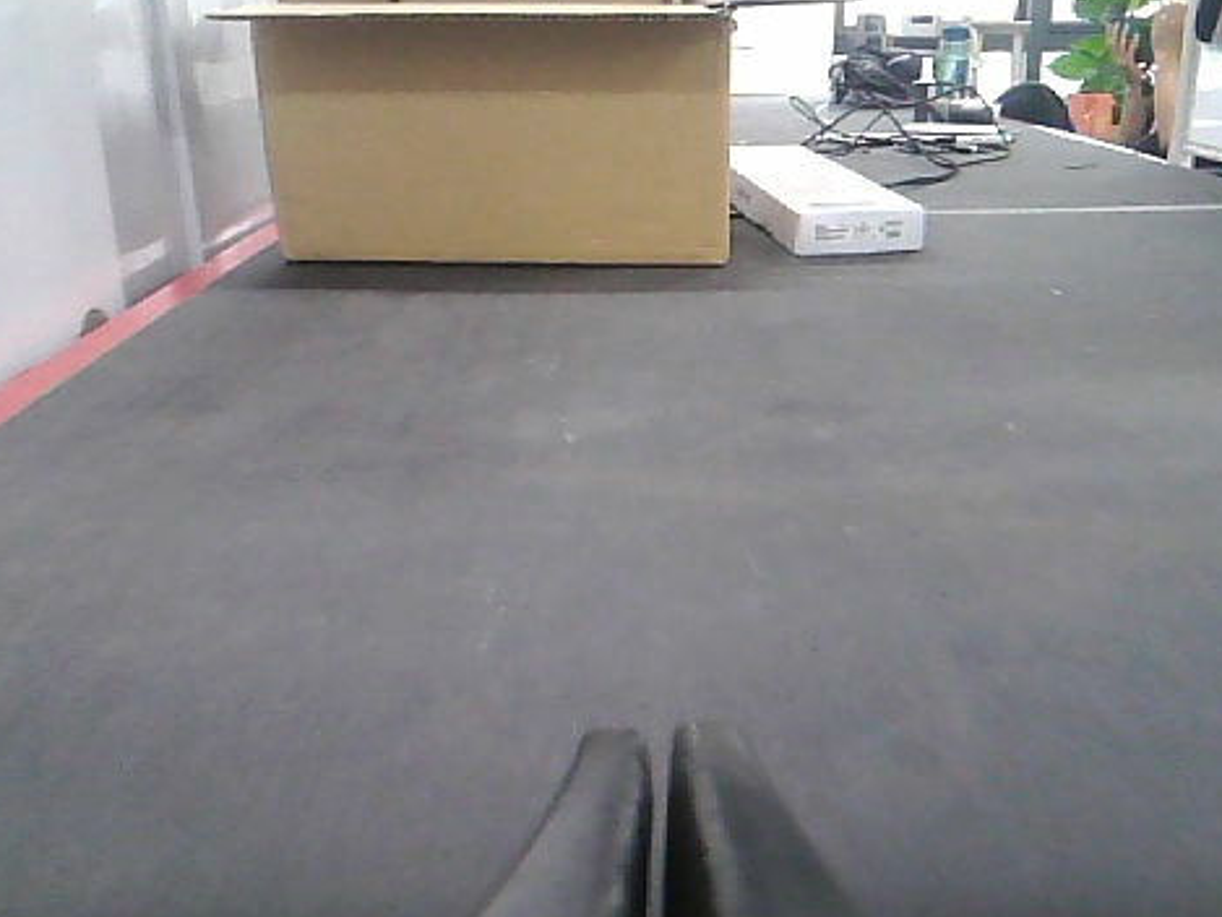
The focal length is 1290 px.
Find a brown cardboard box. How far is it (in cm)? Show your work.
Position in the image: (439, 131)
Opposite edges: (267, 134), (725, 134)
Span in the image = 725 - 267 = 458 px
Physical span ≈ 43.6 cm
Depth = focal length × physical span / span in the image = 1290 × 43.6 / 458 = 122.8 cm
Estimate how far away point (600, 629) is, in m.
0.55
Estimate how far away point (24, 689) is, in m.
0.51
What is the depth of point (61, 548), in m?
0.64
